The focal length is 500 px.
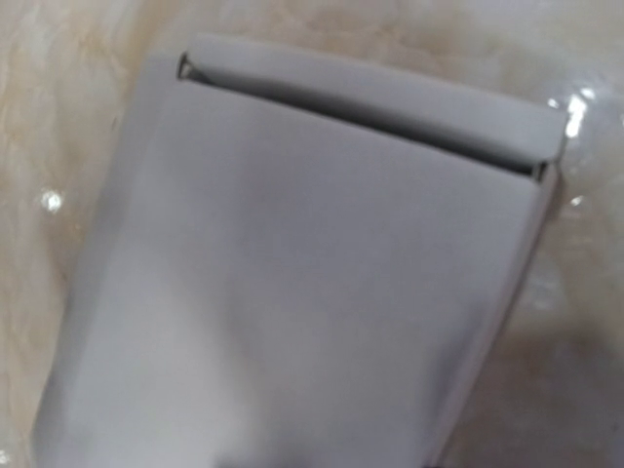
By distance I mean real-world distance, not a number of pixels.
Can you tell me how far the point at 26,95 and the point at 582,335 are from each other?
0.21 meters

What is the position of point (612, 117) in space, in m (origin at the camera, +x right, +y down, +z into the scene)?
(0.059, -0.023, 0.086)

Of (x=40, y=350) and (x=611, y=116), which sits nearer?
(x=611, y=116)

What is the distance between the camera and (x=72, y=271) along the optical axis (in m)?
0.16

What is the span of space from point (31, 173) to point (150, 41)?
74 mm

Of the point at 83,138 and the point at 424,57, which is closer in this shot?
the point at 424,57

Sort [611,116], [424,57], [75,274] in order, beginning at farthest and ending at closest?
[75,274] > [424,57] > [611,116]

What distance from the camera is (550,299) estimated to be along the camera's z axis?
89mm

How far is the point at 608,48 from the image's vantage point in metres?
0.09

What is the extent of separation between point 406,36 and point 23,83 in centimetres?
16.8

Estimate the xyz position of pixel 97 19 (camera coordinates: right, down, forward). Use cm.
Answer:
(-7.9, -8.1, 17.0)

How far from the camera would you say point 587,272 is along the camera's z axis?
0.09 meters

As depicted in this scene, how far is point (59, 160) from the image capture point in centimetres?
16.9

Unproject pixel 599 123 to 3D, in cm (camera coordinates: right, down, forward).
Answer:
(5.7, -2.2, 8.8)

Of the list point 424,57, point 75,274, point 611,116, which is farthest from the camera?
point 75,274

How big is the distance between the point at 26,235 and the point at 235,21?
0.373 ft

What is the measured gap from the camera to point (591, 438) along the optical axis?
0.270ft

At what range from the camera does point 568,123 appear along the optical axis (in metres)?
0.09

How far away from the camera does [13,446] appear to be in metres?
0.17

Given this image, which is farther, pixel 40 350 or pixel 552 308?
pixel 40 350

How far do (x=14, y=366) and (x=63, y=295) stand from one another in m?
0.04

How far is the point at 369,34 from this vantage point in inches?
4.48
